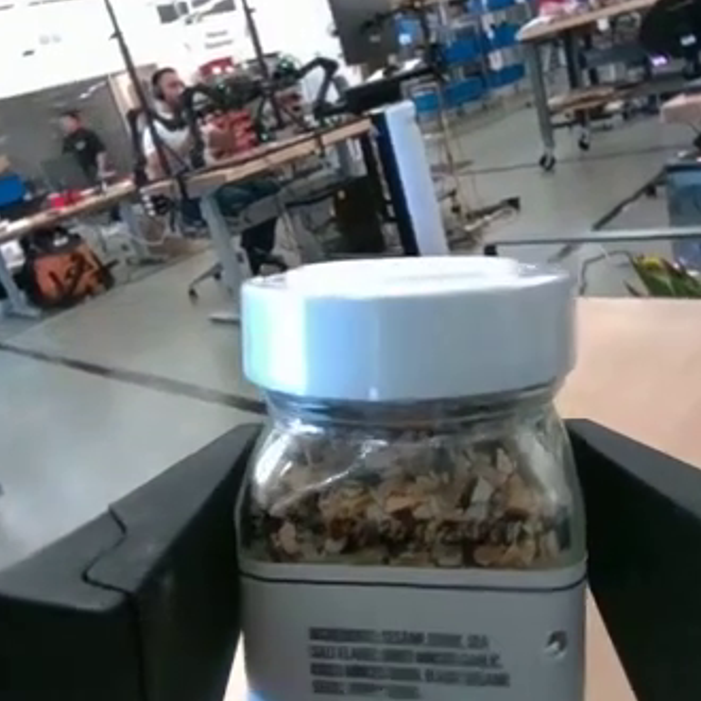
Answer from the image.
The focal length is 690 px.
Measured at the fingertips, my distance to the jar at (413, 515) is 3.2 centimeters.
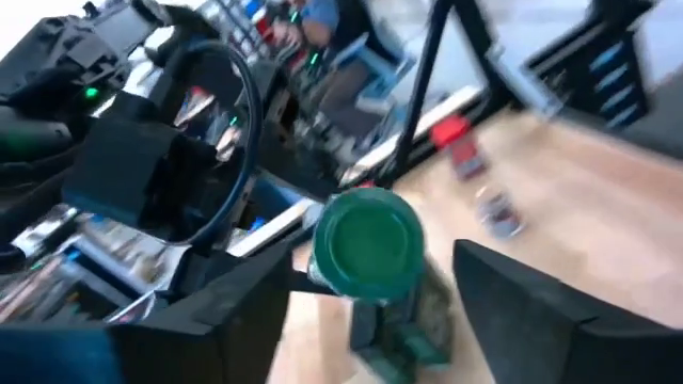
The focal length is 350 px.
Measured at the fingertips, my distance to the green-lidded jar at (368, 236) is 2.4 centimeters.
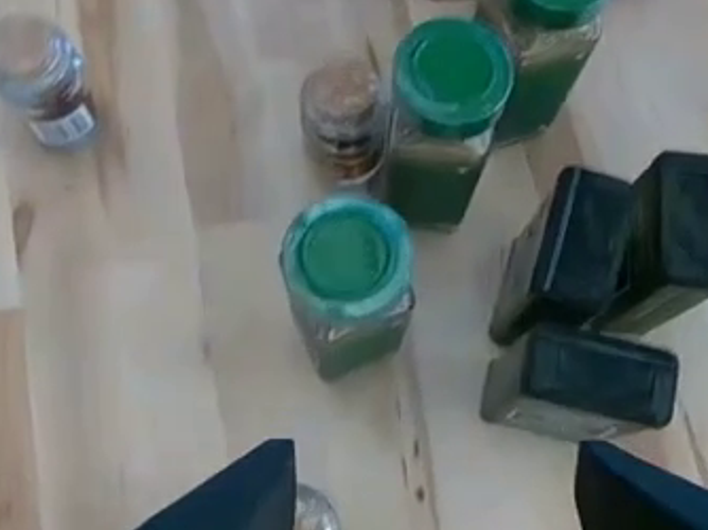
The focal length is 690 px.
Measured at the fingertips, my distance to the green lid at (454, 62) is 19.3 centimeters.
